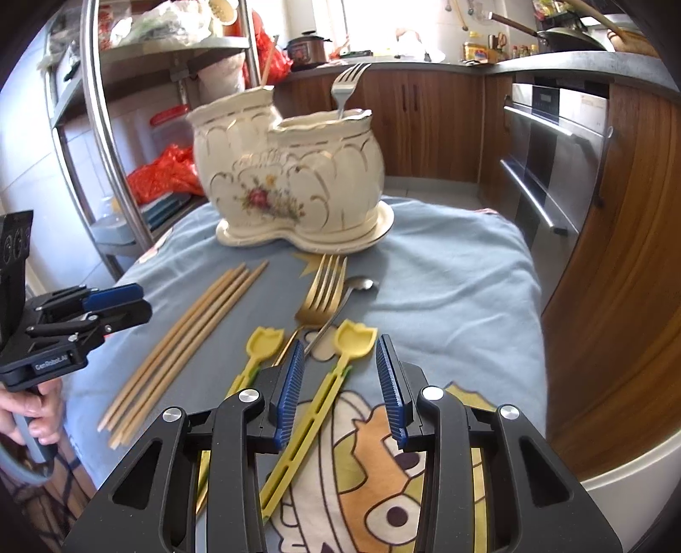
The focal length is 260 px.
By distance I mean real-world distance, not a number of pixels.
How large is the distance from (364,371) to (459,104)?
145.0cm

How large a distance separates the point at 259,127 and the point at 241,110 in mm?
22

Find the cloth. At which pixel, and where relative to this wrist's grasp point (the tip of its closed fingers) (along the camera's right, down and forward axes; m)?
[460, 277], offset (0.093, -0.040, 0.062)

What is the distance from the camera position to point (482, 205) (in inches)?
48.68

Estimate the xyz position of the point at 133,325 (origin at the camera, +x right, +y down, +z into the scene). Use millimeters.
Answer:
(-152, 32, 146)

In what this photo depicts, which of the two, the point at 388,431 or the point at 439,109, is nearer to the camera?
the point at 388,431

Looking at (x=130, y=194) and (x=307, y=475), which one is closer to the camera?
(x=307, y=475)

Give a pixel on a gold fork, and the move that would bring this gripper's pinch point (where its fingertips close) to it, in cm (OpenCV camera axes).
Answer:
(321, 293), offset (-1.5, -2.8, 6.5)

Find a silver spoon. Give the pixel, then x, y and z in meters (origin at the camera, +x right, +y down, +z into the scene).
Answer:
(362,283), at (0.016, 0.002, 0.194)

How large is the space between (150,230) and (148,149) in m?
0.47

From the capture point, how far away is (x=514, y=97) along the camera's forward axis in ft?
1.92

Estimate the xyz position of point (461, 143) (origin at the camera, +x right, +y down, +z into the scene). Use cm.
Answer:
(65.9, -75.4, 118.3)

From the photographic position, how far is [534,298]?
0.16 meters

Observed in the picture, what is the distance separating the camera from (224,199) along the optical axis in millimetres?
204

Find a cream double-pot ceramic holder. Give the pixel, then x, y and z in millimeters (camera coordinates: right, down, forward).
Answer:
[289,169], at (-36, -78, 169)

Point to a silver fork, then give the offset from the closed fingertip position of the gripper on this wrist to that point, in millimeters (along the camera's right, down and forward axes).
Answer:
(347,85), offset (5, -206, 52)

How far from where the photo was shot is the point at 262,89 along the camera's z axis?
0.16 metres

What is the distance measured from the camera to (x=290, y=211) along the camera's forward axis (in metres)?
0.20

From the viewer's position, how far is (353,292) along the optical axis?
0.642 ft

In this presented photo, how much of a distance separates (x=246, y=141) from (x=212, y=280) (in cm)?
12.7

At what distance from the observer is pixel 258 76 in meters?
0.61

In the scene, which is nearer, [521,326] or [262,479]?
[262,479]
